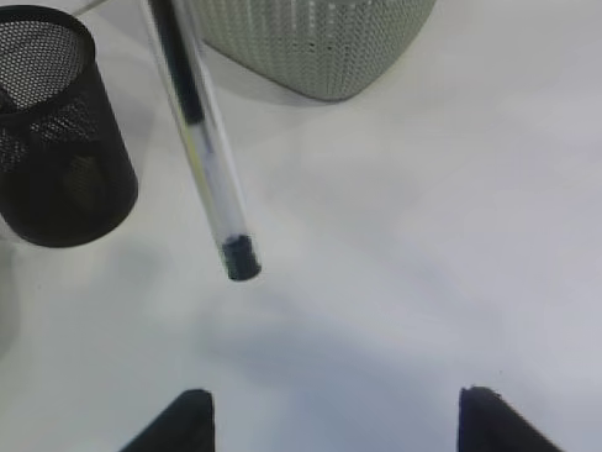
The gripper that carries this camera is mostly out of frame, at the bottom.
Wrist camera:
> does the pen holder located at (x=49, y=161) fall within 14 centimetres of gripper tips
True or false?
false
